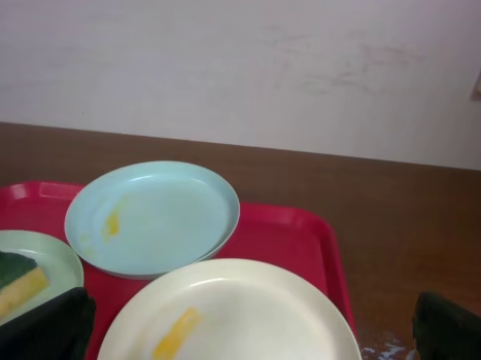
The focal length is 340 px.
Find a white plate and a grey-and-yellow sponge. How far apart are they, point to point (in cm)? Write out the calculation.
White plate: pixel (271, 327), depth ≈ 28.0 cm
Grey-and-yellow sponge: pixel (8, 278), depth ≈ 27.0 cm
Difference across the image ≈ 21.9 cm
Depth difference = 28.0 − 27.0 = 1.0 cm
Straight-line distance = √(difference across the image² + depth difference²) = √(21.9² + 1.0²) = 21.9 cm
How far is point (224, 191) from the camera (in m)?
0.41
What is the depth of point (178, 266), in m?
0.33
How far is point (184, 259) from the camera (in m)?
0.34
